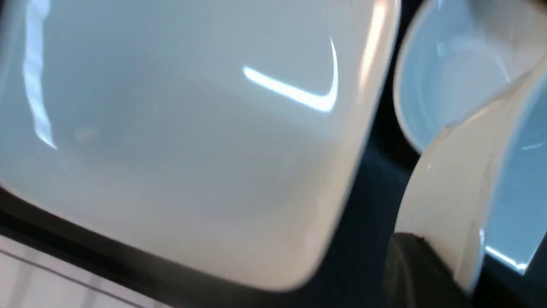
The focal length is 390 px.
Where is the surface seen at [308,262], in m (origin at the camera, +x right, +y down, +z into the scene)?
(0.018, 0.068, 0.261)

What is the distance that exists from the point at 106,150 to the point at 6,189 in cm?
7.2

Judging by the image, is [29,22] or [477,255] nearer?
[477,255]

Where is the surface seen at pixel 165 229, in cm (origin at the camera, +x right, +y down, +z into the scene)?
(-7.9, 4.7, 26.4)

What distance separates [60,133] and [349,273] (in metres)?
0.22

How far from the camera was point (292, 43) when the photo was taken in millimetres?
274

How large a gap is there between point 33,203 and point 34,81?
0.264 feet

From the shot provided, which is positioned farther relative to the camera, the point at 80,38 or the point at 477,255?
the point at 80,38

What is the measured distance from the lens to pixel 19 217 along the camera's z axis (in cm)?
26.6

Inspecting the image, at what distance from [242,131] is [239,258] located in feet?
0.29

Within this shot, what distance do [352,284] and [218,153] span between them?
138 millimetres

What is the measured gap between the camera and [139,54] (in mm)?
265

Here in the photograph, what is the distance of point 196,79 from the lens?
26.9cm

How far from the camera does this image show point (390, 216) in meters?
0.29

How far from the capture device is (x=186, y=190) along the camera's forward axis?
0.27m

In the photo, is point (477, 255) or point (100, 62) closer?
point (477, 255)

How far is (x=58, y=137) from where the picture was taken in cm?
25.7

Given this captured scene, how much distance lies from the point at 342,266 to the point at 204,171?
0.12 meters

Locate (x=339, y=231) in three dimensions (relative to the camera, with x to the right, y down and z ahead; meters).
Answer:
(0.042, 0.052, 0.285)

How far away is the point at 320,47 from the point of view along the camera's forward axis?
0.28 metres

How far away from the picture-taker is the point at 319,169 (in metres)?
0.28
